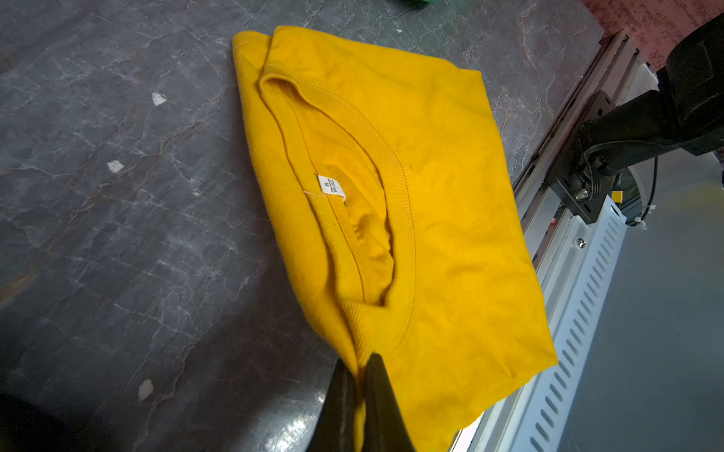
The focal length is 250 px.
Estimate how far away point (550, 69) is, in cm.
33.9
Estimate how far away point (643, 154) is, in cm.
25.0
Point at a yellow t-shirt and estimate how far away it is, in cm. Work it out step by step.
Location: (408, 259)
Edge pixels: (341, 38), (462, 427)
Apparent span = sqrt((462 - 341)^2 + (427 - 38)^2) = 407 px
True span ≈ 28.4 cm
Depth = focal length * true span / apparent span = 250 * 28.4 / 407 = 17.4 cm
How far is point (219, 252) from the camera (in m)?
0.155
